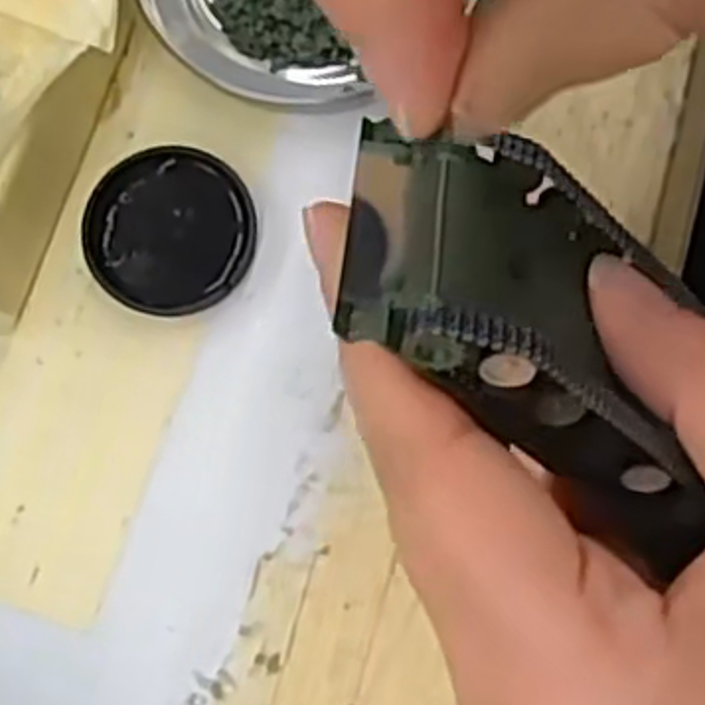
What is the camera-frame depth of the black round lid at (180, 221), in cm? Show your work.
Edges: (80, 232), (257, 232)
True span across the line of sight ≈ 3.8 cm
Apparent span = 257 - 80 = 177 px
Focal length ≈ 1190 px
Distance from the camera = focal length × true span / apparent span = 1190 × 3.8 / 177 = 25.5 cm
